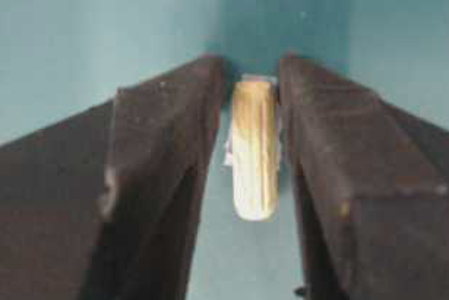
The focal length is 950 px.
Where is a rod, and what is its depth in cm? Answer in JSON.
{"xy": [253, 147], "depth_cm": 18.2}
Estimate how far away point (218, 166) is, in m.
0.192
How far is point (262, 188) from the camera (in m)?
0.184
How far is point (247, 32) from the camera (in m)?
0.185
